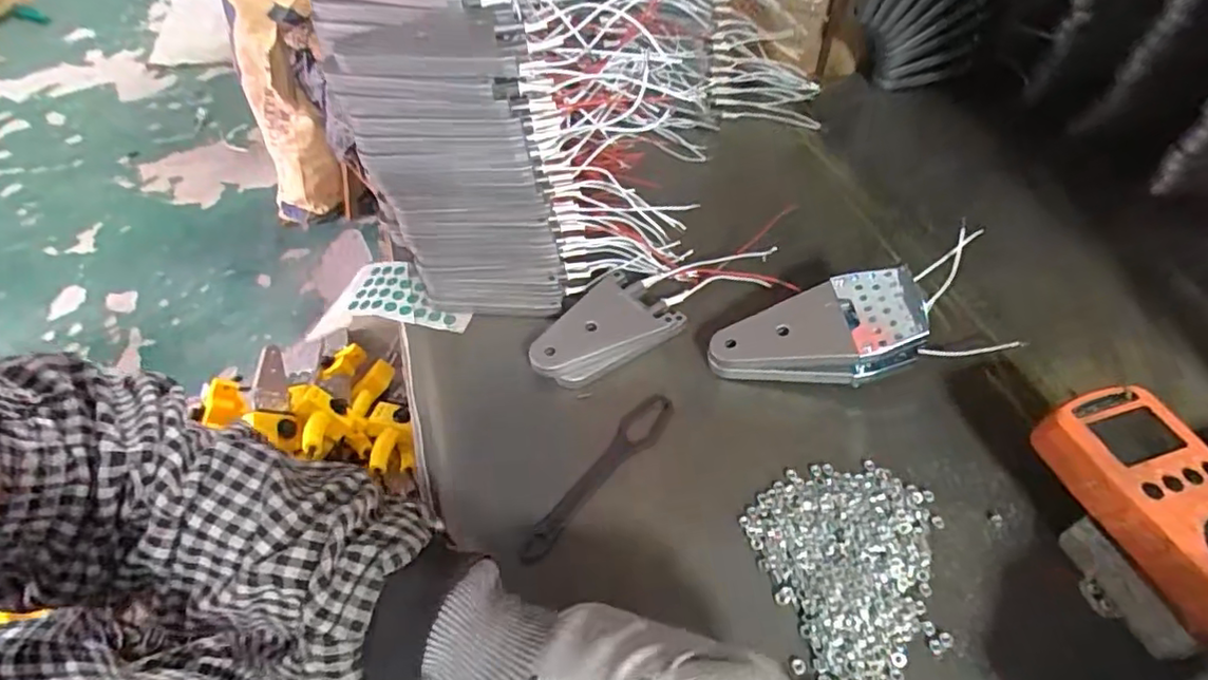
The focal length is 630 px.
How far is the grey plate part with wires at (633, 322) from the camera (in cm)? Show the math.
Edges: (545, 377), (774, 247)
Physical span across the view ~ 19.9 cm
Span in the image = sqrt((774 - 545)**2 + (377 - 247)**2) = 263 px
Depth = focal length * physical span / span in the image = 630 * 19.9 / 263 = 47.7 cm
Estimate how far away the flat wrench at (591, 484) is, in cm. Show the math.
Edges: (669, 399), (519, 554)
Physical span across the view ~ 13.7 cm
Span in the image = sqrt((669 - 519)**2 + (554 - 399)**2) = 216 px
Depth = focal length * physical span / span in the image = 630 * 13.7 / 216 = 40.0 cm
